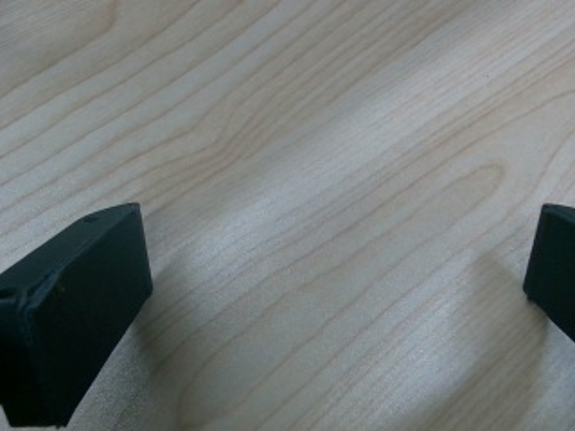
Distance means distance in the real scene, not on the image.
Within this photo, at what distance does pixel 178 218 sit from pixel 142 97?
0.043 m

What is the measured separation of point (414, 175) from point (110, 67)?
99 millimetres

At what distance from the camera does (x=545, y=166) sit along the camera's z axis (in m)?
0.104

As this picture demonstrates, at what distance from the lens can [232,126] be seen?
0.113 m

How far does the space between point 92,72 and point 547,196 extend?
0.451 ft

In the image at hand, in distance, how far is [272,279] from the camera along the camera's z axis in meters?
0.094

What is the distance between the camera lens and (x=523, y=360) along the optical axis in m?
0.084

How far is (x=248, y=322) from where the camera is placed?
0.090 m

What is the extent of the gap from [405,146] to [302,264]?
0.045m

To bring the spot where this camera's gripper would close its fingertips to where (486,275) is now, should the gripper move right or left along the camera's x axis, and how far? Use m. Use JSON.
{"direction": "right", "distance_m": 0.033}

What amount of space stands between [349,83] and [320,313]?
0.231 feet

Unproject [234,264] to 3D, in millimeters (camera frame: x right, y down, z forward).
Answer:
(-13, 12, 96)

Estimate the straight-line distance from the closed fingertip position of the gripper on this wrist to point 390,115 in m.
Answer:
0.040

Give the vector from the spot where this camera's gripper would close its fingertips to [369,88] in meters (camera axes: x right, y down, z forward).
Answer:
(0.010, -0.046, 0.006)

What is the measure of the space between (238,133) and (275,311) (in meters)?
0.051

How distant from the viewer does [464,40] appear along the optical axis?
12.7 centimetres

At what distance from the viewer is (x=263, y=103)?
11.6cm

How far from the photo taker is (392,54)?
0.405ft

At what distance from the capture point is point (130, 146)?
11.2cm

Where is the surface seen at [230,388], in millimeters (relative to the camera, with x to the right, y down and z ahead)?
(-12, 38, 85)

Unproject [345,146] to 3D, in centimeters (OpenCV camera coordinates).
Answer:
(1.7, -1.9, 10.9)

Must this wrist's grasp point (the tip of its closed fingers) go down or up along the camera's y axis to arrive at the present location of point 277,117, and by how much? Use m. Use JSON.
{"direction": "up", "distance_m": 0.036}
